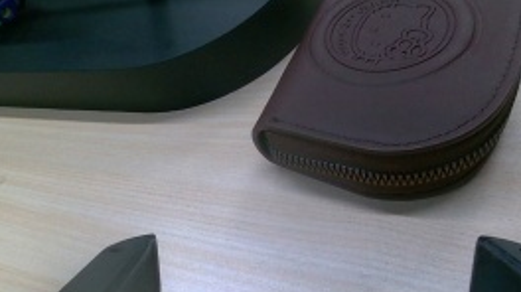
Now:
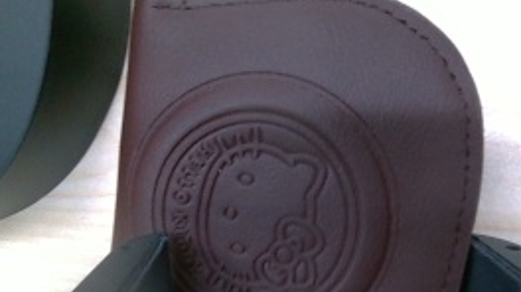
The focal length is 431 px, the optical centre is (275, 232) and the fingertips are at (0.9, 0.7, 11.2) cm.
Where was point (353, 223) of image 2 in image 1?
[452, 26]
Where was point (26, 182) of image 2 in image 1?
[233, 64]
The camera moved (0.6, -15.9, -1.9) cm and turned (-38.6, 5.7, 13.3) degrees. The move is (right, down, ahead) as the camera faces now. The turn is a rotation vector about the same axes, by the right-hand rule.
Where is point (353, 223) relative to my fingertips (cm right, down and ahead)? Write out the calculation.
Match in image 1: (452, 26)
Lens distortion: small
Without the rotation = (452, 26) rotated by (38.6, -5.7, -13.3) degrees = (405, -718)
Shift in y = -718 - 223 = -941 px
Pixels from centre = -718 - 232 = -950 px
Depth = (focal length * move down - pixels from centre * move ahead) / shift = (431 * (-15.9) - (-950) * (-1.9)) / (-941) = (-6852.9 - 1805) / (-941) = -8657.9 / (-941) = 9.2 cm
Right of the camera = (x - centre x) * depth / focal length = (353 - 275) * 9.2 / 431 = 1.7 cm
Down from the camera = (y - centre y) * depth / focal length = (223 - 232) * 9.2 / 431 = -0.2 cm
Offset = (right, down, depth) - fingertips = (1.7, -0.2, 9.2) - (0.9, 0.7, 11.2) = (0.8, -0.9, -2.0) cm
Would the fingertips close on that exact spot? maybe
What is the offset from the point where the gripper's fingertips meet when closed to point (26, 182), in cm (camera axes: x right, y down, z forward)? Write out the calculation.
Match in image 1: (233, 64)
Lens distortion: small
Without the rotation = (233, 64) rotated by (38.6, -5.7, -13.3) degrees = (7, -479)
Shift in y = -479 - 182 = -661 px
Pixels from centre = -479 - 232 = -711 px
Depth = (focal length * move down - pixels from centre * move ahead) / shift = (431 * (-15.9) - (-711) * (-1.9)) / (-661) = (-6852.9 - 1350.9) / (-661) = -8203.8 / (-661) = 12.4 cm
Right of the camera = (x - centre x) * depth / focal length = (26 - 275) * 12.4 / 431 = -7.2 cm
Down from the camera = (y - centre y) * depth / focal length = (182 - 232) * 12.4 / 431 = -1.4 cm
Offset = (right, down, depth) - fingertips = (-7.2, -1.4, 12.4) - (0.9, 0.7, 11.2) = (-8.1, -2.1, 1.2) cm
Would the fingertips close on that exact spot? no
